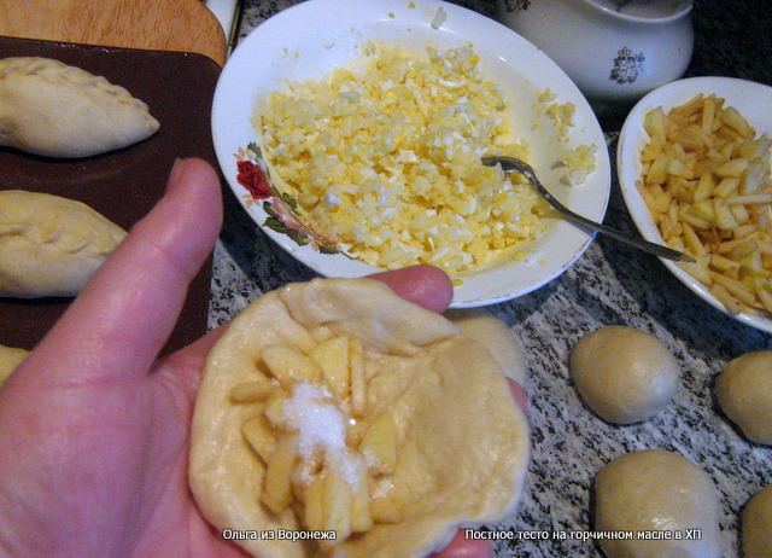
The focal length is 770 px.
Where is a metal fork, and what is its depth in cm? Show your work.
Location: (574, 216)
Opposite edges: (485, 156), (692, 260)
Apparent size = √((692 − 485)² + (260 − 156)²) = 232 px
Actual size ≈ 12.9 cm
Distance = focal length × actual size ÷ apparent size = 770 × 12.9 ÷ 232 = 42.8 cm
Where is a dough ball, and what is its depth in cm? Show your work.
Location: (624, 373)
Opposite edges: (571, 353), (674, 394)
Apparent size = √((674 − 571)² + (394 − 353)²) = 111 px
Actual size ≈ 5.7 cm
Distance = focal length × actual size ÷ apparent size = 770 × 5.7 ÷ 111 = 39.5 cm
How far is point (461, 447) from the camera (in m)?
0.291
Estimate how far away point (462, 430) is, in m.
0.292
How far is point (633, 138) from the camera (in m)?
0.448
